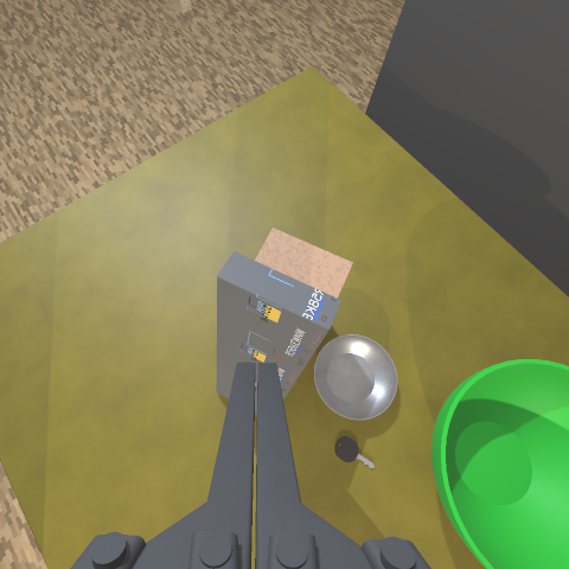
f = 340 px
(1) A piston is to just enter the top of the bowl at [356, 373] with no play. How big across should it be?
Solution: 9 cm.
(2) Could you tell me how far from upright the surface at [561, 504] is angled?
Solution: 45 deg.
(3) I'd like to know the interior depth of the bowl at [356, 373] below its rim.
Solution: 2 cm.
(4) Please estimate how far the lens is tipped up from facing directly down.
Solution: 20 deg.
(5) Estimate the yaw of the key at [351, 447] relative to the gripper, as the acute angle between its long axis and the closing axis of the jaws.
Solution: 31 deg.
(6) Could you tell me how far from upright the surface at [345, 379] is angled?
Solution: 90 deg.
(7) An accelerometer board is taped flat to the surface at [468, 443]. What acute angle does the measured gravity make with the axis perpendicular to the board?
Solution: 0 deg.
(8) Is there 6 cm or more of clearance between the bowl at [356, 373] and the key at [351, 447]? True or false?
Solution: False.
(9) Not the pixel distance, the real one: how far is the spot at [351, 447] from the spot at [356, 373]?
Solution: 8 cm.
